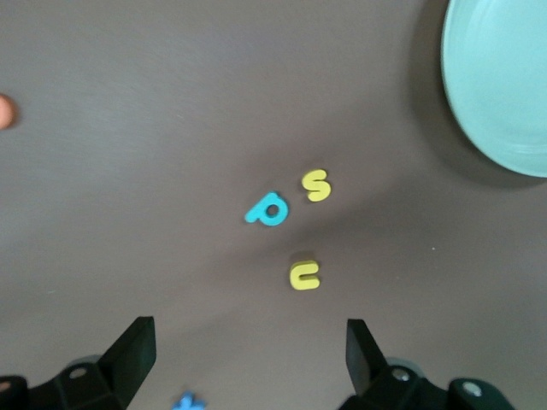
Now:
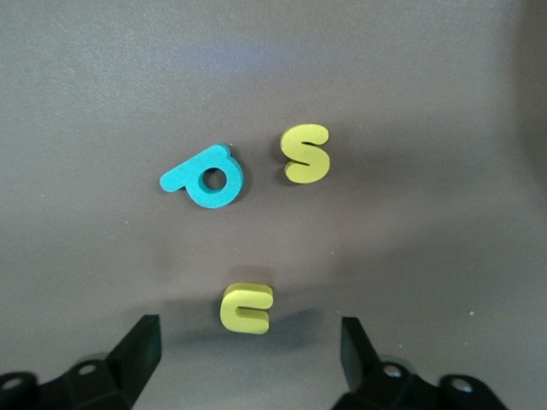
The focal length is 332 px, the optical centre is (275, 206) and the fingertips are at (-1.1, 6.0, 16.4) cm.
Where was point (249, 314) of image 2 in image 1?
[306, 278]
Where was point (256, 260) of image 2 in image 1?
[303, 247]
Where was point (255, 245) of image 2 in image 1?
[301, 239]
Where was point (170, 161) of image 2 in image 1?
[247, 206]
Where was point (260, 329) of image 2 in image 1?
[314, 284]
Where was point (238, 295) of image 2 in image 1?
[298, 269]
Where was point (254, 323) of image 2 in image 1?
[310, 282]
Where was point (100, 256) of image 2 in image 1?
[218, 266]
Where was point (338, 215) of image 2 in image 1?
[341, 213]
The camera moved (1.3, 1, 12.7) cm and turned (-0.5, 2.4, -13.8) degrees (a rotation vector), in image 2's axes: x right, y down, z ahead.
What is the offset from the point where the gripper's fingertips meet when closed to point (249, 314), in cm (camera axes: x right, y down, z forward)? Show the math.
In image 1: (306, 278)
Lens distortion: small
Without the rotation = (306, 278) rotated by (0.5, -2.4, 13.8) degrees = (274, 278)
Parallax in y = 278 - 314 = -36 px
Pixels from centre = 278 - 206 = 72 px
Depth = (focal length × move down - pixels from centre × move ahead) / parallax = (332 × 1 - 72 × 12.7) / (-36) = (332 - 914.4) / (-36) = -582.4 / (-36) = 16.2 cm
Right of the camera = (x - centre x) × depth / focal length = (249 - 275) × 16.2 / 332 = -1.3 cm
Down from the camera = (y - centre y) × depth / focal length = (314 - 206) × 16.2 / 332 = 5.3 cm
Offset = (right, down, depth) - fingertips = (-1.3, 5.3, 16.2) - (-1.1, 6.0, 16.4) = (-0.2, -0.7, -0.2) cm
Between the fingers? yes
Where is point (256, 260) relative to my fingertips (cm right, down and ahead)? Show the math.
In image 1: (303, 247)
Lens distortion: small
Without the rotation = (303, 247) rotated by (0.5, -2.4, 13.8) degrees = (279, 248)
Parallax in x = 279 - 256 = 23 px
Pixels from centre = 279 - 275 = 4 px
Depth = (focal length × move right - pixels from centre × move ahead) / parallax = (332 × 1.3 - 4 × 12.7) / 23 = (431.6 - 50.8) / 23 = 380.8 / 23 = 16.6 cm
Right of the camera = (x - centre x) × depth / focal length = (256 - 275) × 16.6 / 332 = -1.0 cm
Down from the camera = (y - centre y) × depth / focal length = (260 - 206) × 16.6 / 332 = 2.7 cm
Offset = (right, down, depth) - fingertips = (-1.0, 2.7, 16.6) - (-1.1, 6.0, 16.4) = (0.1, -3.3, 0.2) cm
Between the fingers? no
